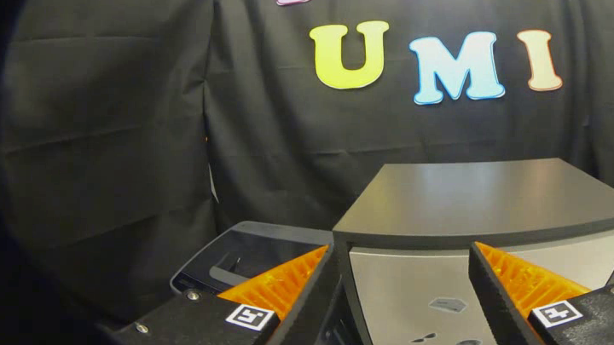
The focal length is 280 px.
Q: Distance of the point at (344, 47) from the lens (centimetres)? Tell me briefly.
A: It's 96.1 centimeters away.
Q: What's the depth to the point at (278, 206) (centimetres)? Tell me briefly.
A: It's roughly 110.8 centimeters from the lens.
Q: Could you estimate how far the point at (410, 39) is from the camera (centimetres)? Tell me briefly.
A: It's roughly 87.1 centimeters from the lens.
Q: How far does the point at (389, 301) lie from the point of view of this shot (centimetres)? Tell me briefly.
A: Looks like 30.2 centimeters.
Q: i need the depth for the point at (332, 130)
Answer in centimetres. Tell me briefly.
A: 102.8 centimeters or so.
Q: How far away does the point at (184, 198) sit from the point where this was shot (centimetres)? Tell me briefly.
A: About 101.7 centimeters.
Q: Say the depth of the point at (510, 85). Answer in centimetres. Tell me briefly.
A: Roughly 74.5 centimeters from the viewpoint.
